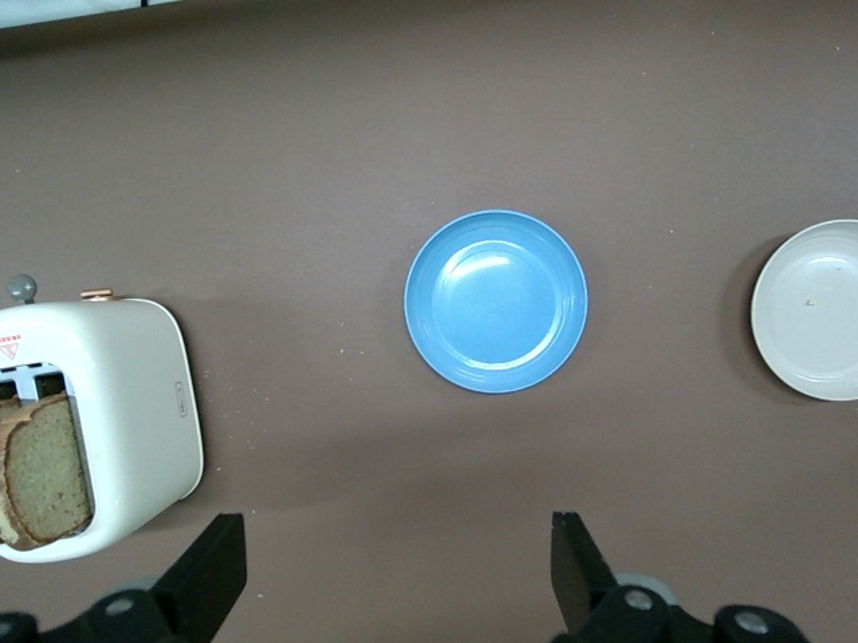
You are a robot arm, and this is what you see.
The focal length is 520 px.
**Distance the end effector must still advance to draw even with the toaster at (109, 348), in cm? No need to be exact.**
Still 30cm.

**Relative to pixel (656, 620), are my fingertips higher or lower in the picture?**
In the picture, the fingertips appear higher than pixel (656, 620).

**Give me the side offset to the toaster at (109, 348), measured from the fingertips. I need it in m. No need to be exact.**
Estimate: 0.28m to the left.

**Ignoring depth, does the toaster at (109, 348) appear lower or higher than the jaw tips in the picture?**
In the picture, the toaster at (109, 348) appears higher than the jaw tips.

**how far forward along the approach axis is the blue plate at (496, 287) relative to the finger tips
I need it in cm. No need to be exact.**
The blue plate at (496, 287): 42cm.

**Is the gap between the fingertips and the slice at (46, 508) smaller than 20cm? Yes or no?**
No.

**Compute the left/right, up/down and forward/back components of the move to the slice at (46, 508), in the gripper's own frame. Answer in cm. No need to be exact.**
You'd move 29cm to the left, 10cm down and 22cm forward.

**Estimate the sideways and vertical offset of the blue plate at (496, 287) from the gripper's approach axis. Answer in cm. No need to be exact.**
Shift 8cm to the right and 7cm up.

